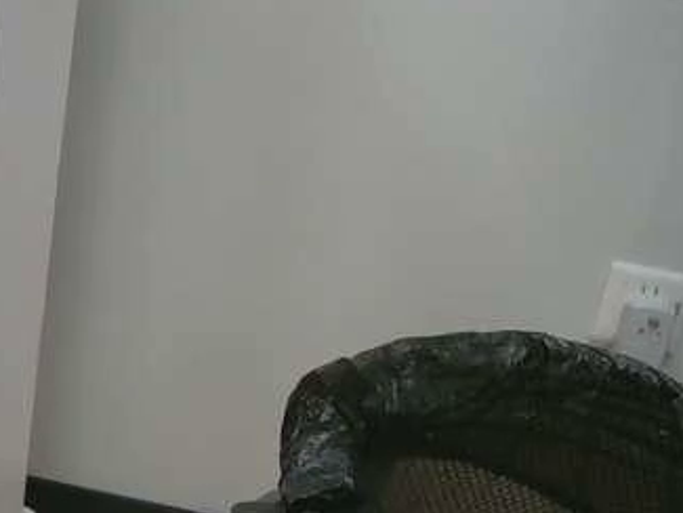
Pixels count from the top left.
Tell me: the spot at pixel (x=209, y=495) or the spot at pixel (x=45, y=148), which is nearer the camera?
The spot at pixel (x=45, y=148).
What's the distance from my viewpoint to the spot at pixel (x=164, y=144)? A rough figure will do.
86cm.
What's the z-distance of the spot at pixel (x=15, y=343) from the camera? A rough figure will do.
63cm.
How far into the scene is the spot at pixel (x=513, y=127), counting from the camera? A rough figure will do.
85cm.
